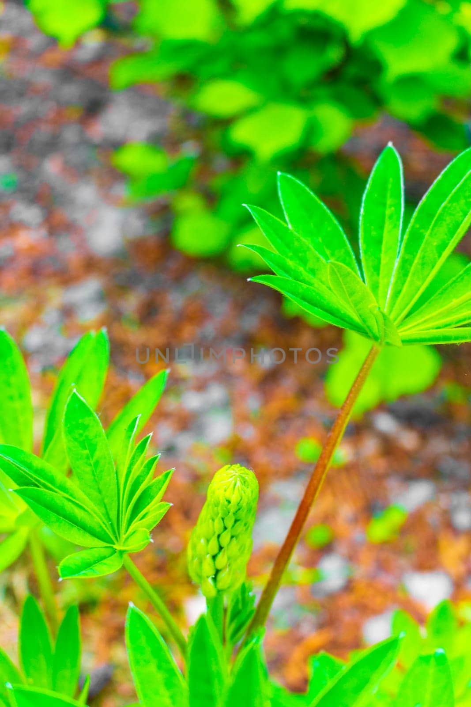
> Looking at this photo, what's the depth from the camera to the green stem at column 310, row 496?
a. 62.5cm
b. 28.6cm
b.
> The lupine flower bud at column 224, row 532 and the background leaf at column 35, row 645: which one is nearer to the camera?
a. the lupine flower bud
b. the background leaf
a.
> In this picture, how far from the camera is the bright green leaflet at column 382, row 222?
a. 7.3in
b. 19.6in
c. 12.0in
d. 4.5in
c.
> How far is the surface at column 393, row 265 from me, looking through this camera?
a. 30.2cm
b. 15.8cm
a.
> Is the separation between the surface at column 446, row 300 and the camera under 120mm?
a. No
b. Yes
a.
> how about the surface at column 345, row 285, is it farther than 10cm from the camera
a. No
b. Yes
b.
